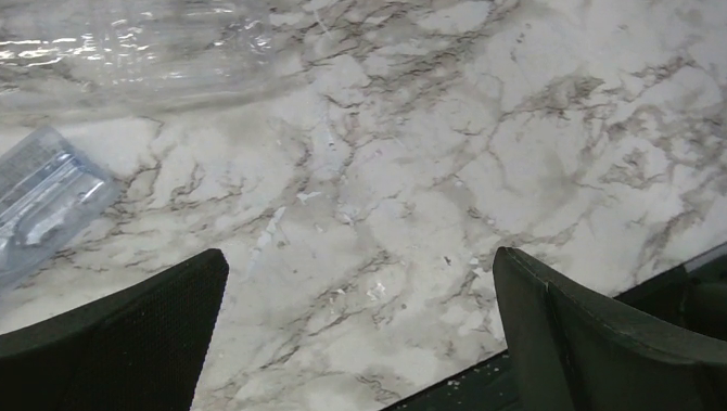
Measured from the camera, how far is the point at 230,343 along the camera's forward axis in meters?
0.333

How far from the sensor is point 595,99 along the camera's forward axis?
45.3 centimetres

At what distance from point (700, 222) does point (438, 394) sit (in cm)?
35.5

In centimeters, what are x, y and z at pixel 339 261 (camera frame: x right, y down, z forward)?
(-1.8, 4.3, 36.1)

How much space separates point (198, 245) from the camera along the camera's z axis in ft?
1.076

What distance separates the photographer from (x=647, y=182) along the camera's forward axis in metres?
0.473

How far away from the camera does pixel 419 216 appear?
1.262 ft

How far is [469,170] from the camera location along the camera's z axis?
1.318ft

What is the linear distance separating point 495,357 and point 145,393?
0.359 meters

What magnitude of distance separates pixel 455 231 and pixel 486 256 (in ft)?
0.125

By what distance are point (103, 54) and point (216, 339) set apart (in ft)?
0.671

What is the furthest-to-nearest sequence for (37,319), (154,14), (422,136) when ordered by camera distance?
(422,136) > (154,14) > (37,319)

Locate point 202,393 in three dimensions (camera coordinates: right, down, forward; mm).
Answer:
(-109, 128, 326)

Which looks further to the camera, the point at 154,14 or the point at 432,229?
the point at 432,229

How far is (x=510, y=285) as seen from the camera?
13.4cm

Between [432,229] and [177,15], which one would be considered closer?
[177,15]

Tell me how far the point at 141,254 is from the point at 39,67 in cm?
13.3

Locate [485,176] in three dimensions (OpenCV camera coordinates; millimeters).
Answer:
(107, -26, 407)

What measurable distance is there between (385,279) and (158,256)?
0.165m

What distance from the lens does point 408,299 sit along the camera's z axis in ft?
1.242

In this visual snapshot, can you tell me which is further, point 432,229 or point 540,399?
point 432,229

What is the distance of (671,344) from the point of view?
0.234 feet

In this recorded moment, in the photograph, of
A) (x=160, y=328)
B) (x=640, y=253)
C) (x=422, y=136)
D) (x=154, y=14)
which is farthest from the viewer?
(x=640, y=253)
